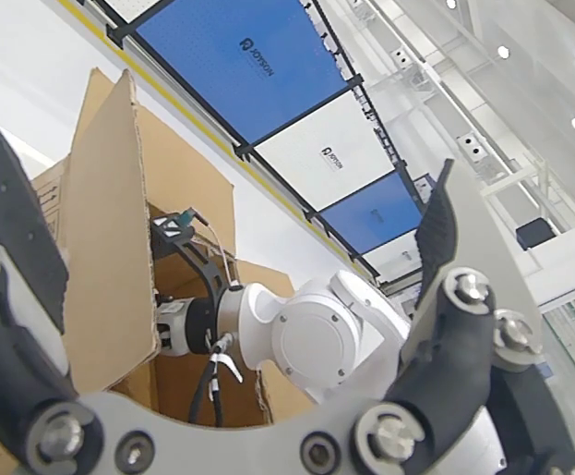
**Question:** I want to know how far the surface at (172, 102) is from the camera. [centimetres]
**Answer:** It's 279.1 centimetres away.

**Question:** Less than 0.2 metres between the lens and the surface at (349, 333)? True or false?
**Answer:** false

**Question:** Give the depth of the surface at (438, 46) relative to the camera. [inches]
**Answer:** Estimated at 280.7 inches.

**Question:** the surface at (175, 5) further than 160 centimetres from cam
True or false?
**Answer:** true

